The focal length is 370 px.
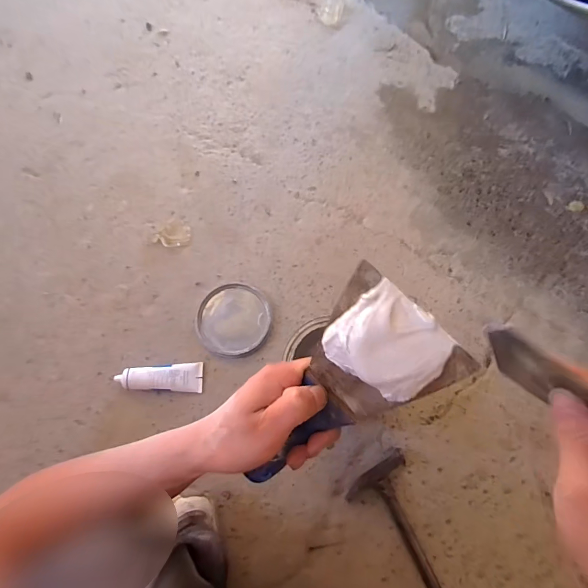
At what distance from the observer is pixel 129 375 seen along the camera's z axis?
0.65m

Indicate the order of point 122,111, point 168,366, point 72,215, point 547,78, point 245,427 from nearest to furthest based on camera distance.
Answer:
point 245,427 < point 168,366 < point 72,215 < point 122,111 < point 547,78

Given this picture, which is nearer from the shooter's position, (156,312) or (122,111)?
(156,312)

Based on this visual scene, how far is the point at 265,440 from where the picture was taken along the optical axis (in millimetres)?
255

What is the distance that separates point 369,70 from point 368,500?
0.98 metres

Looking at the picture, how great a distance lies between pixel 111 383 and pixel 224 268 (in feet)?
0.98

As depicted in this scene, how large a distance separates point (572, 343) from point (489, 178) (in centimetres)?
40.0

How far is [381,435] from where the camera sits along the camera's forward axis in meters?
0.67

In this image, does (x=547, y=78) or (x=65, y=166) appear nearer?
(x=65, y=166)

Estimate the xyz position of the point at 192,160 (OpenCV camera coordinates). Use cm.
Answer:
(-22.7, -30.0, 82.2)

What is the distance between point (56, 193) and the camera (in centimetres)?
79.7

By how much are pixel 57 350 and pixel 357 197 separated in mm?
679

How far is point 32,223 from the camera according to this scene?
76.2cm

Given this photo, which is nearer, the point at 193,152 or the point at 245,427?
the point at 245,427

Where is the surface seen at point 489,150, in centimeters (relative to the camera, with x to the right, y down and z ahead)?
(46.6, -34.4, 87.7)

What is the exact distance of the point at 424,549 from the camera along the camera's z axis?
0.62 metres

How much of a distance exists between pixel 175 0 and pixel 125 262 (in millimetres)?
753

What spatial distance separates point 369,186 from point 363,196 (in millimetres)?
31

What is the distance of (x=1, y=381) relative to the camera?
676 millimetres

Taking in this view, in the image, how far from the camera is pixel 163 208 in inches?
30.25

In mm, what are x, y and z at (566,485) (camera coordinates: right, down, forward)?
(169, 119, 227)

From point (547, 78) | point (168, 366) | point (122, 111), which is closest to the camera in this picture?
point (168, 366)

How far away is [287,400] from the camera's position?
25.4 cm
